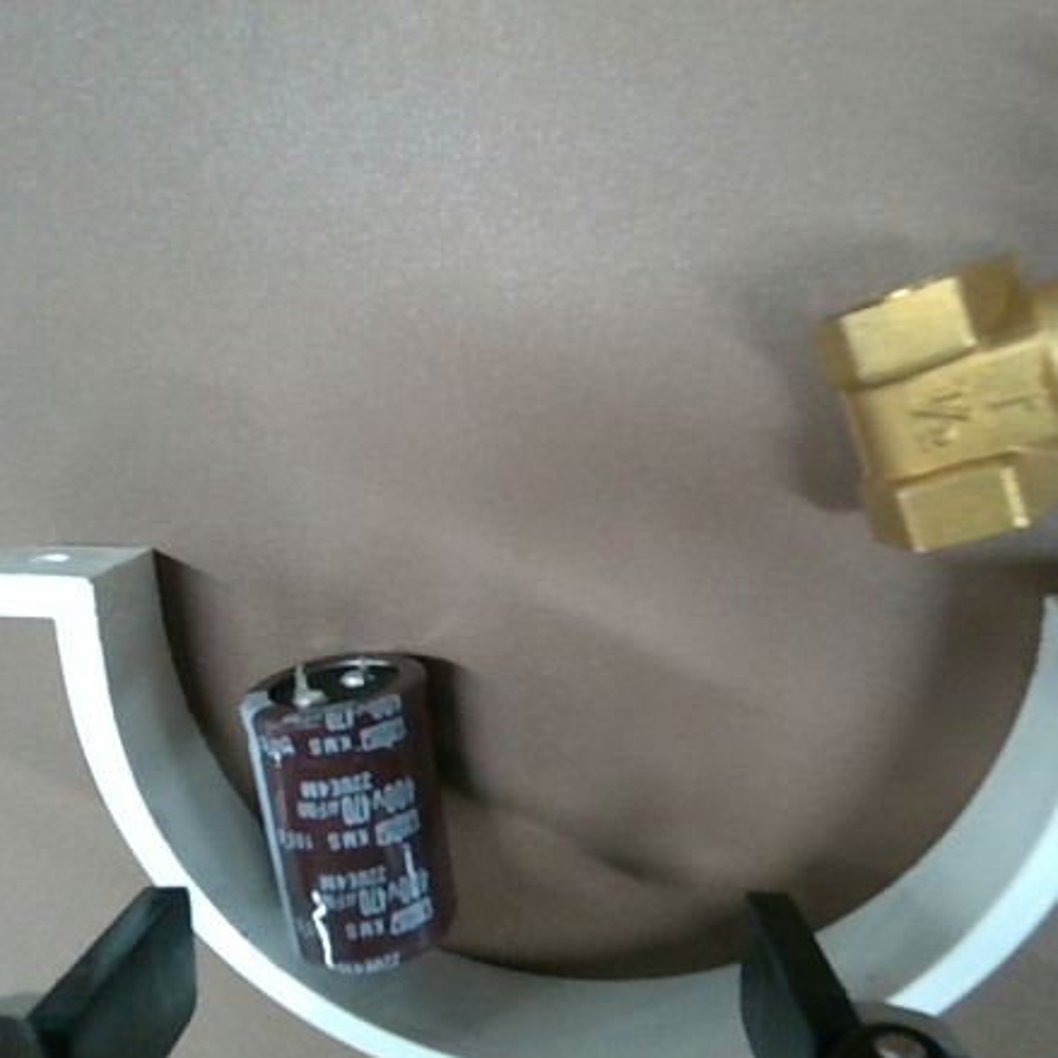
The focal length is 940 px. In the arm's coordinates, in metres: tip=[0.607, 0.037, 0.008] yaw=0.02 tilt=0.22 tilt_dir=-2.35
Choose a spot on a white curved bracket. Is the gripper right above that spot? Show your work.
White curved bracket: pixel (473, 1025)
Where the gripper would land: (482, 898)
Error right in the picture ≈ 0.001 m
Error up in the picture ≈ -0.016 m
Picture right, in the arm's axes = (cos(yaw), sin(yaw)) = (cos(0.02), sin(0.02)) = (1.000, 0.020)
Picture up, in the arm's axes = (-sin(yaw), cos(yaw)) = (-0.020, 1.000)
Move = error right × picture right + error up × picture up = 0.001 × (1.000, 0.020) + (-0.016) × (-0.020, 1.000) = (0.001, -0.016) m
New position = tip + move = (0.607, 0.037) + (0.001, -0.016) = (0.608, 0.021) m
Distance to move = √(0.001² + (-0.016)²) = 0.016 m
Lined up (within 0.02 m)? 0.016 < 0.02, so yes
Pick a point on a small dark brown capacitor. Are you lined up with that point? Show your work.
Small dark brown capacitor: pixel (338, 729)
Where the gripper would land: (482, 898)
Error right in the picture ≈ -0.015 m
Error up in the picture ≈ 0.046 m
Picture right, in the arm's axes = (cos(yaw), sin(yaw)) = (cos(0.02), sin(0.02)) = (1.000, 0.020)
Picture up, in the arm's axes = (-sin(yaw), cos(yaw)) = (-0.020, 1.000)
Move = error right × picture right + error up × picture up = -0.015 × (1.000, 0.020) + 0.046 × (-0.020, 1.000) = (-0.016, 0.046) m
New position = tip + move = (0.607, 0.037) + (-0.016, 0.046) = (0.591, 0.083) m
Distance to move = √((-0.016)² + 0.046²) = 0.049 m
Lined up (within 0.02 m)? 0.049 ≥ 0.02, so no
